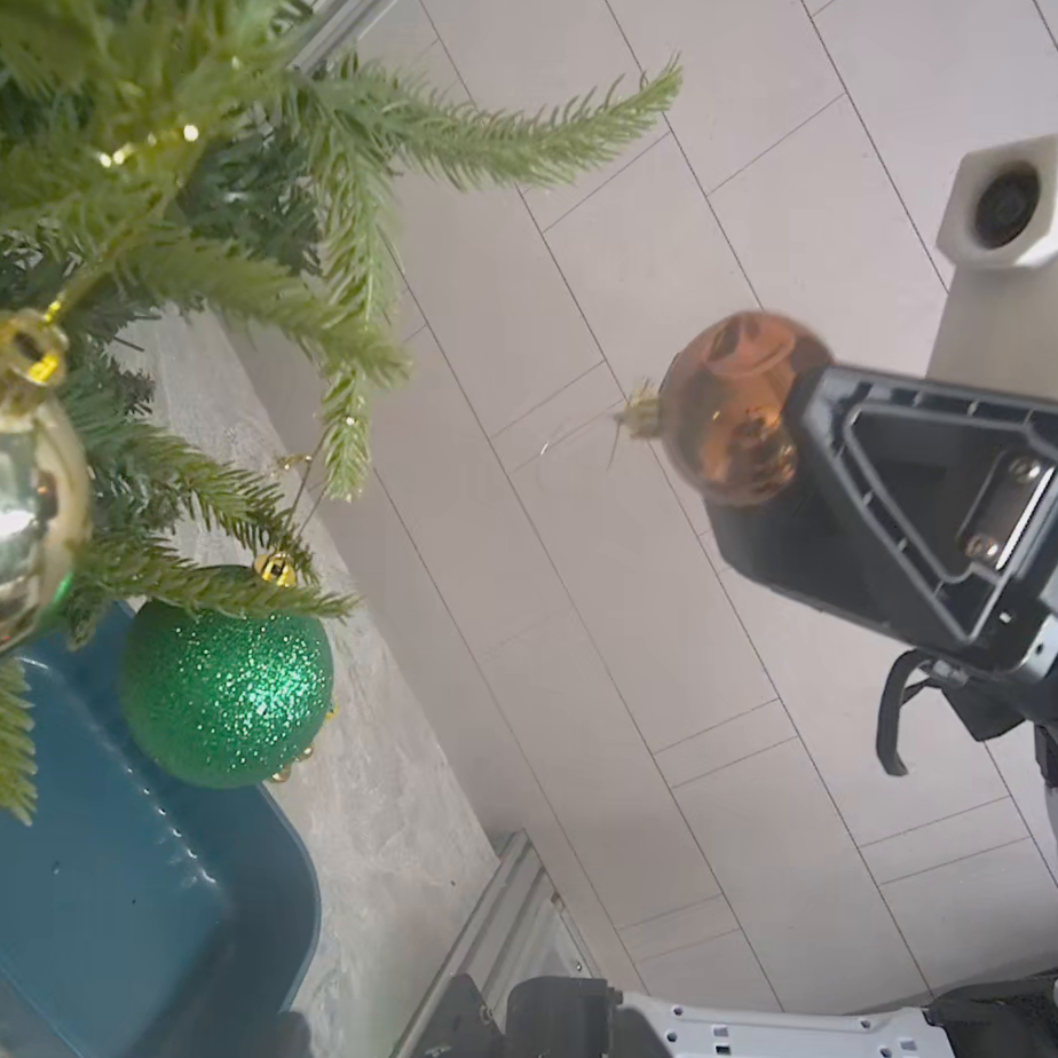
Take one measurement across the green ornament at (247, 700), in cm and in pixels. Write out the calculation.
Physical size ≈ 5.2 cm
Edge pixels: (122, 688), (330, 709)
Size in pixels = √((330 − 122)² + (709 − 688)²) = 209 px
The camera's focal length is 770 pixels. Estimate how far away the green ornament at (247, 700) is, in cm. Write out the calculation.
Depth = focal length × physical size ÷ size in pixels = 770 × 5.2 ÷ 209 = 19.2 cm
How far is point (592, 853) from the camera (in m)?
0.801
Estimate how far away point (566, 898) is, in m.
0.822
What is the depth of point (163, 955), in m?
0.417
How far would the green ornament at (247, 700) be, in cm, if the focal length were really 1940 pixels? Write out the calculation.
Depth = focal length × physical size ÷ size in pixels = 1940 × 5.2 ÷ 209 = 48.3 cm
